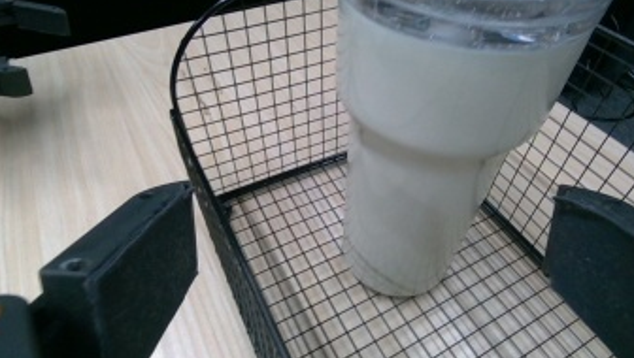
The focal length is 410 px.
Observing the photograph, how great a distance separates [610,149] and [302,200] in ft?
0.981

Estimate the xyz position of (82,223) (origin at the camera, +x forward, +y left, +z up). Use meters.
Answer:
(0.321, 0.180, -0.034)

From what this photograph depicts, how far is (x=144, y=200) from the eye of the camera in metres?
0.084

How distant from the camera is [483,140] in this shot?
0.152 m

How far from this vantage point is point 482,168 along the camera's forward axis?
175mm

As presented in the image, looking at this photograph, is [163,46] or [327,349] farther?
[163,46]

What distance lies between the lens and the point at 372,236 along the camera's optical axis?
0.764 ft

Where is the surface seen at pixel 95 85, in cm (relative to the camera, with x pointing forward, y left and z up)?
(44.2, 23.7, 10.0)

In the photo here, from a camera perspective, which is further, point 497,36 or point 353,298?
point 353,298

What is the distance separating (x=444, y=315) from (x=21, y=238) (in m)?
0.309

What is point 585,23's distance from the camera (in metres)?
0.130

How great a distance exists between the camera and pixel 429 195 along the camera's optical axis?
0.188 metres

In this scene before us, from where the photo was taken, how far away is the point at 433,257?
23.4 centimetres

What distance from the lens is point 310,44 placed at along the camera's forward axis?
51.5 centimetres

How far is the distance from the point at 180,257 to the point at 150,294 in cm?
1.3

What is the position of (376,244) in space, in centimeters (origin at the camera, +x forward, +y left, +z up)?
(23.6, -3.4, -3.7)

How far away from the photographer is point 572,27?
0.419 ft

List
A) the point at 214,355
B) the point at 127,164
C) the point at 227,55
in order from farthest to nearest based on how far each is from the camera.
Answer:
the point at 227,55
the point at 127,164
the point at 214,355

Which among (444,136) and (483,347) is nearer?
(444,136)

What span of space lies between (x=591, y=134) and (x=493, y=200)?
15.3cm

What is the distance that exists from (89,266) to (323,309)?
22.7 cm

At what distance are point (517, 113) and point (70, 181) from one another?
1.139 feet

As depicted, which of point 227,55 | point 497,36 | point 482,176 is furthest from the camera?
point 227,55
